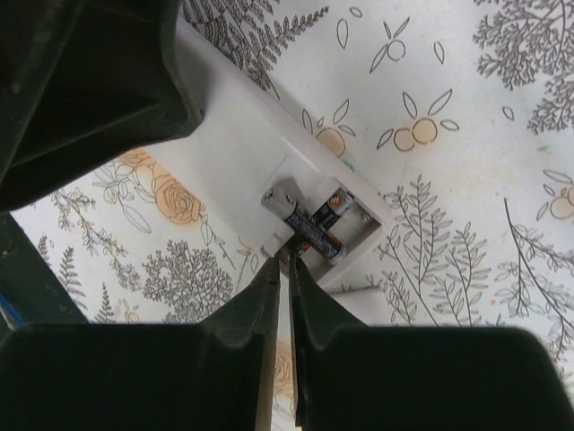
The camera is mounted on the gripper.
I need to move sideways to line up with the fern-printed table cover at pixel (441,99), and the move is 5.8 cm to the right.
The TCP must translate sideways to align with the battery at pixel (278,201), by 0.2 cm to the left.
